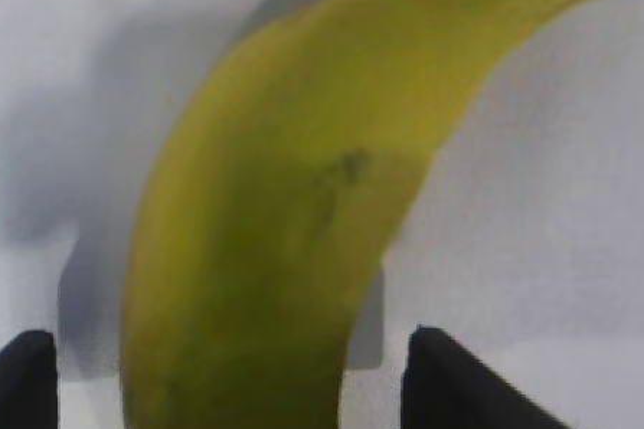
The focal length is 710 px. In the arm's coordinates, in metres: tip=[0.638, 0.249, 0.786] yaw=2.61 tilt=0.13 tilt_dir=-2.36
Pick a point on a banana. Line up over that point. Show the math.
Banana: at (261, 303)
Where the gripper would land: (230, 381)
Gap right in the image ~ 0.003 m
Gap up in the image ~ 0.025 m
Image right, in the arm's axes = (cos(yaw), sin(yaw)) = (cos(2.61), sin(2.61)) = (-0.862, 0.507)
Image up, in the arm's axes = (-sin(yaw), cos(yaw)) = (-0.507, -0.862)
Move = gap right * image right + gap up * image up = 0.003 * (-0.862, 0.507) + 0.025 * (-0.507, -0.862) = (-0.015, -0.020) m
New position = tip + move = (0.638, 0.249) + (-0.015, -0.020) = (0.623, 0.229) m
Length of the move = sqrt((-0.015)**2 + (-0.020)**2) = 0.025 m
Lined up already (within 0.02 m)? 0.025 >= 0.02, so no
